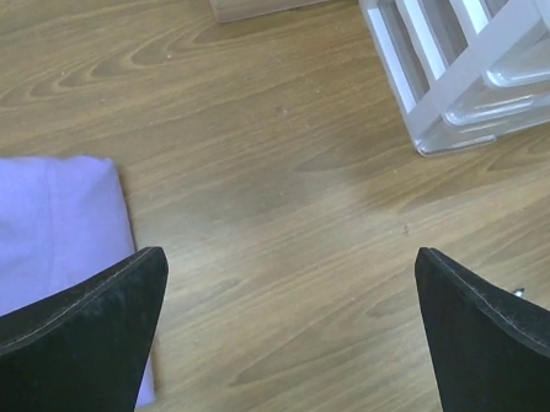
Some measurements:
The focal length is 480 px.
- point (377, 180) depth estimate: 42 cm
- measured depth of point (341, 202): 42 cm
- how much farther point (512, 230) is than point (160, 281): 27 cm
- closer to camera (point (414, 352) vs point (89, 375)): point (89, 375)
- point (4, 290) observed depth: 35 cm
